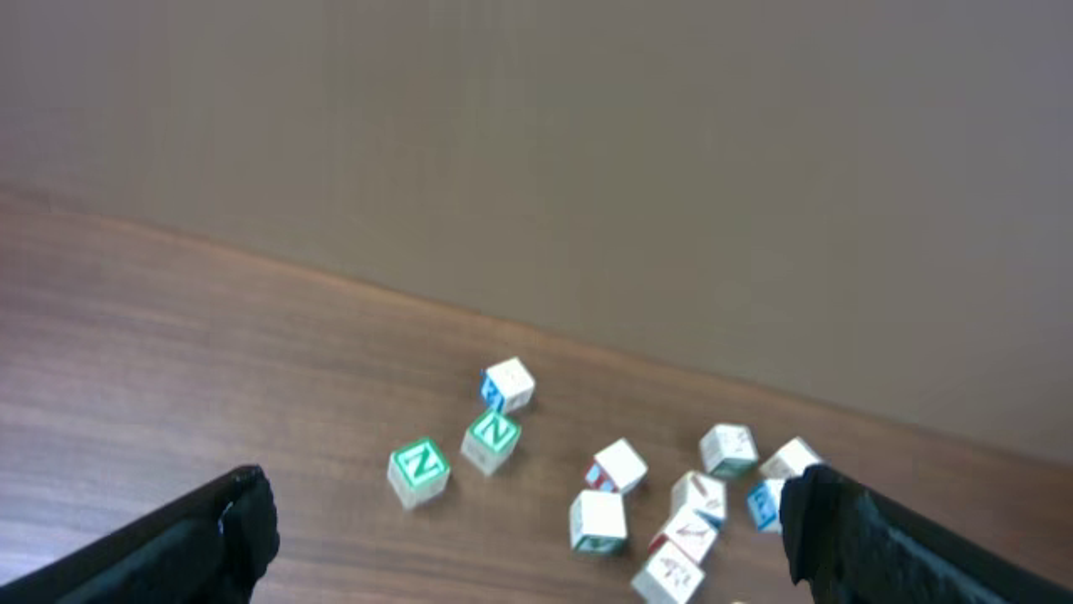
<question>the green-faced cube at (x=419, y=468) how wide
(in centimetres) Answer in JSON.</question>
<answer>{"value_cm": 3.8}</answer>
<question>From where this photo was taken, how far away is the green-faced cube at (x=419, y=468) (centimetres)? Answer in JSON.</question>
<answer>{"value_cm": 35.1}</answer>
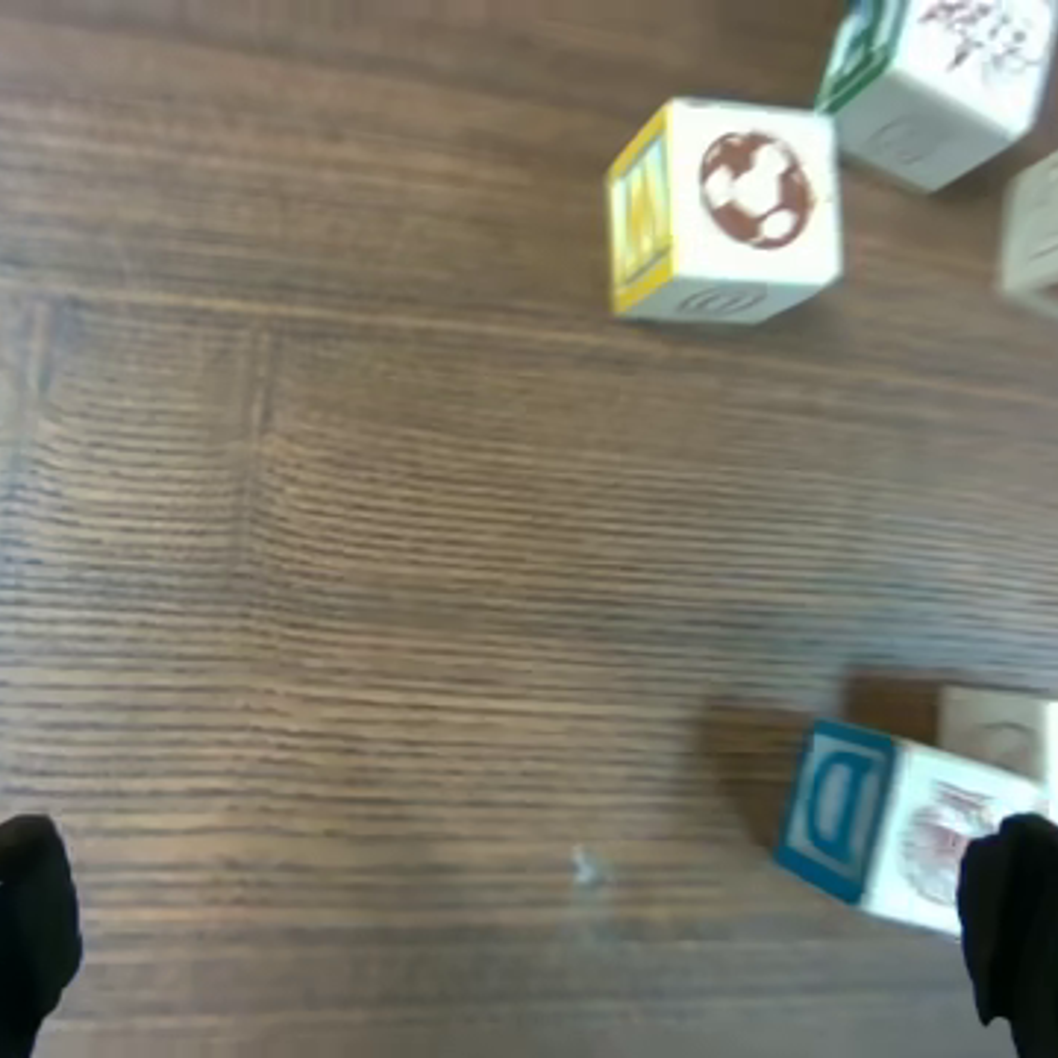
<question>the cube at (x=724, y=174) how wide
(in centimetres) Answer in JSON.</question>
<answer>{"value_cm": 4.1}</answer>
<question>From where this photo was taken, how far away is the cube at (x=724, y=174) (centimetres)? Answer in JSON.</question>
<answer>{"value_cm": 15.7}</answer>
